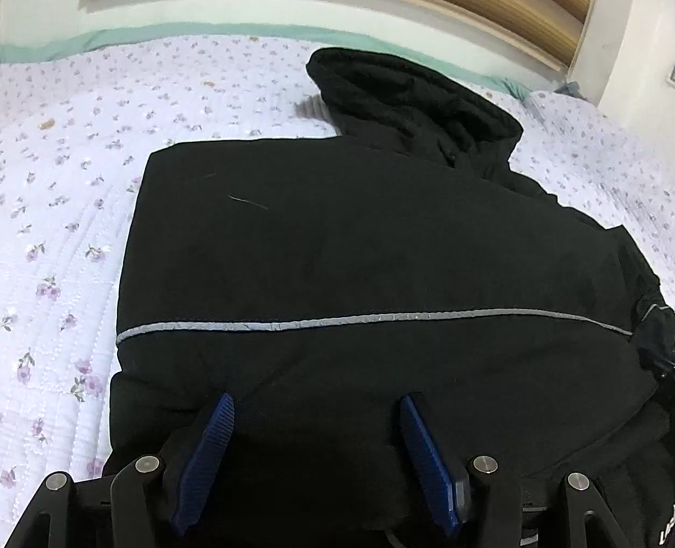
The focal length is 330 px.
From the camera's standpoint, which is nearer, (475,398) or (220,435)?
(220,435)

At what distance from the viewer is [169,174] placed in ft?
0.538

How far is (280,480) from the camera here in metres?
0.090

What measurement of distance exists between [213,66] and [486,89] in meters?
0.669

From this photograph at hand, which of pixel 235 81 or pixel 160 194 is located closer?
pixel 160 194

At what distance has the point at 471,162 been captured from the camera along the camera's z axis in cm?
30.8

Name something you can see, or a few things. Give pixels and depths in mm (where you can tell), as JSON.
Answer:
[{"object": "black hooded jacket", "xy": [353, 242], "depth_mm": 151}, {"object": "white quilted bedspread", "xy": [12, 242]}]

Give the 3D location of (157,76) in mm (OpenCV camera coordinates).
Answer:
(-262, -308, 385)

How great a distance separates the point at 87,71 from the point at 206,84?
32.3cm

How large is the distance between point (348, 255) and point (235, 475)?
0.099 metres

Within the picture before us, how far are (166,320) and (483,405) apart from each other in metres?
0.132

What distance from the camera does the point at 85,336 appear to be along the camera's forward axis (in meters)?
0.124

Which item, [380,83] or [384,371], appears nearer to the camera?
[384,371]

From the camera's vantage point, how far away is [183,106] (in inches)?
12.56

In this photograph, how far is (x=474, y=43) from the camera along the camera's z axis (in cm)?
72.6

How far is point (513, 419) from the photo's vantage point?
0.121 meters

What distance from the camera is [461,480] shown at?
6.6 centimetres

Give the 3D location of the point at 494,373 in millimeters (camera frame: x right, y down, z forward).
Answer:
(71, 43, 133)
